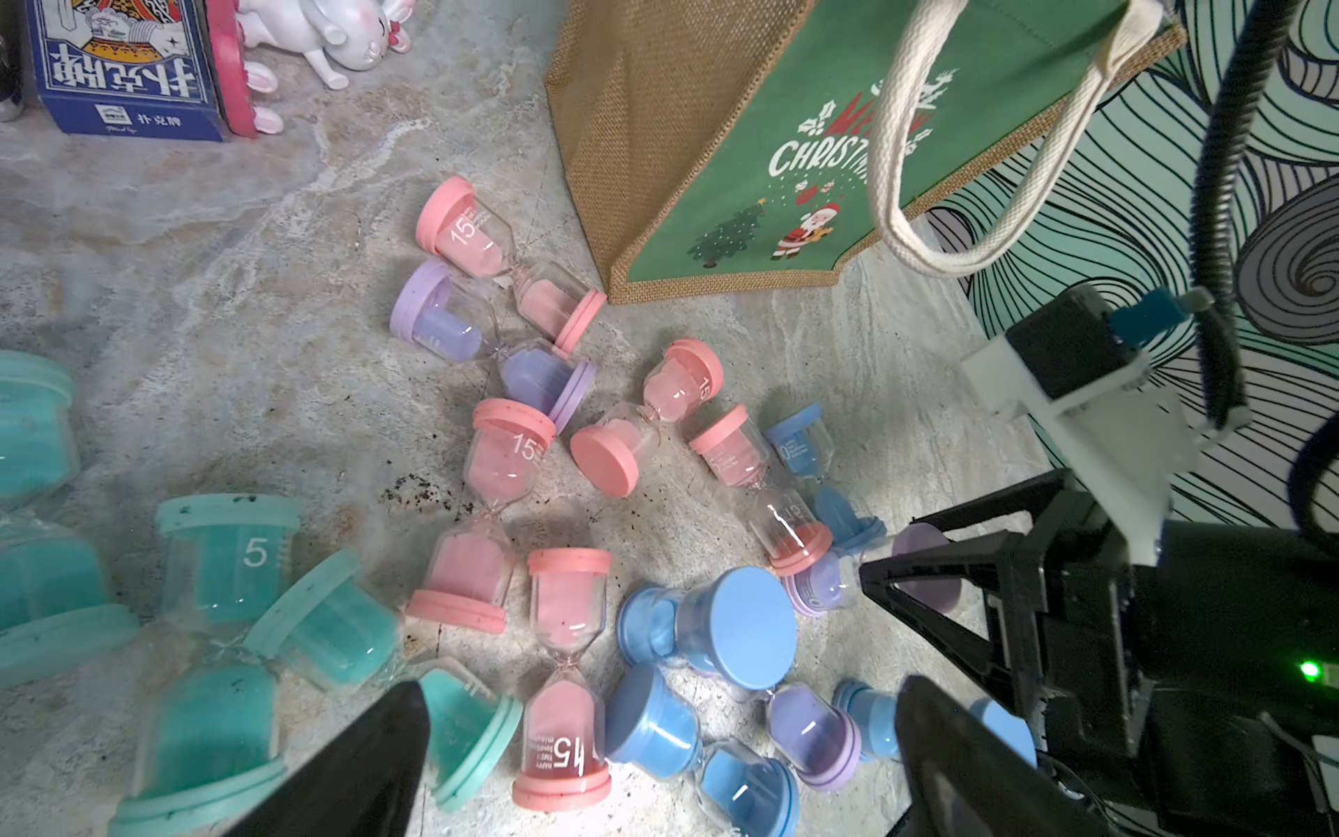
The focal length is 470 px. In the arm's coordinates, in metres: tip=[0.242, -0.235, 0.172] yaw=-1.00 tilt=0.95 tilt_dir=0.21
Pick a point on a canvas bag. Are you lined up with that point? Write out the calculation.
Canvas bag: pixel (713, 102)
Where the gripper would land if lowered straight down: (508, 661)
Gap right in the picture ≈ 0.042 m
Gap up in the picture ≈ 0.228 m
Picture right, in the arm's axes = (cos(yaw), sin(yaw)) = (cos(-1.00), sin(-1.00)) = (0.540, -0.841)
Picture up, in the arm's axes = (-sin(yaw), cos(yaw)) = (0.841, 0.540)
Move = gap right × picture right + gap up × picture up = 0.042 × (0.540, -0.841) + 0.228 × (0.841, 0.540) = (0.214, 0.088) m
Goal = tip + move = (0.242, -0.235) + (0.214, 0.088) = (0.456, -0.147) m
Distance to move = √(0.214² + 0.088²) = 0.231 m
Lined up (within 0.02 m)? 0.231 ≥ 0.02, so no
